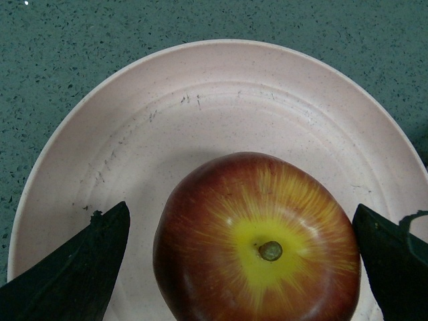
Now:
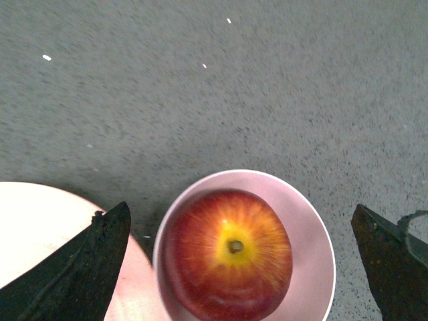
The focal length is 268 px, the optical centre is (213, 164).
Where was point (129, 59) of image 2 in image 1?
out of view
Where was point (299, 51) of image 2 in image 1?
out of view
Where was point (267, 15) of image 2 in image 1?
out of view
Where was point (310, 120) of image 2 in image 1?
out of view
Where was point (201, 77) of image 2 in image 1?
out of view
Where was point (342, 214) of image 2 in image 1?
out of view
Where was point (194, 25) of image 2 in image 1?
out of view
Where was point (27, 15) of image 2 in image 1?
out of view
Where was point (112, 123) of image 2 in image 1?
[355, 36]
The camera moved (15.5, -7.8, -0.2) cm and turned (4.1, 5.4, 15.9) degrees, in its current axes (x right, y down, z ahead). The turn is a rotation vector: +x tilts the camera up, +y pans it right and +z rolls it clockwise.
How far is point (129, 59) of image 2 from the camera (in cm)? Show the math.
Match in image 1: out of view, so can't triangulate
Estimated depth ≈ 26.9 cm
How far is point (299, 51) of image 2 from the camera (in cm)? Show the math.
Match in image 1: out of view, so can't triangulate
Estimated depth ≈ 31.5 cm
